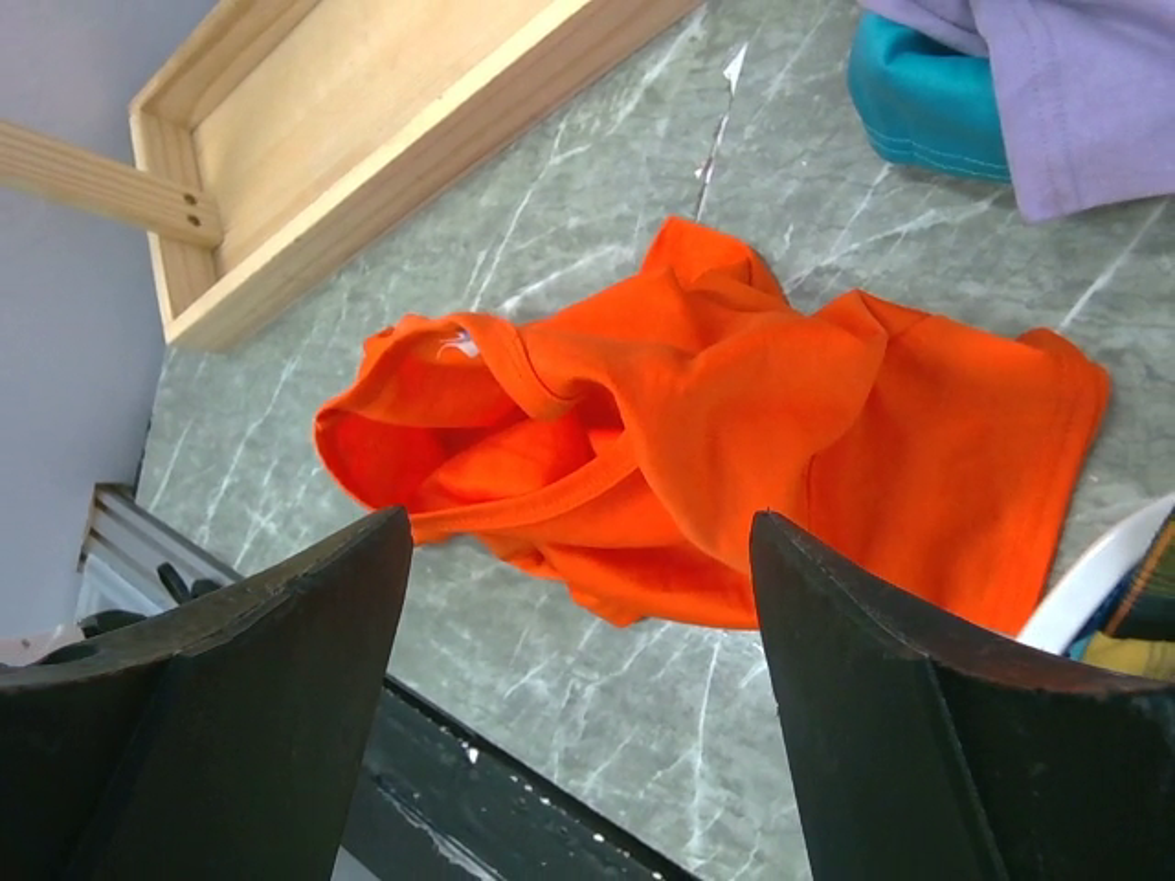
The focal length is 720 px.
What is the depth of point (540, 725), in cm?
42.8
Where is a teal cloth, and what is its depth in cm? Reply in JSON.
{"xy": [924, 96], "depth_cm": 27.8}
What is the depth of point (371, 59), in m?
0.54
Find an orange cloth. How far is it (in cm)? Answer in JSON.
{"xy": [617, 472], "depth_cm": 30.8}
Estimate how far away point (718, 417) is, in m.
0.23
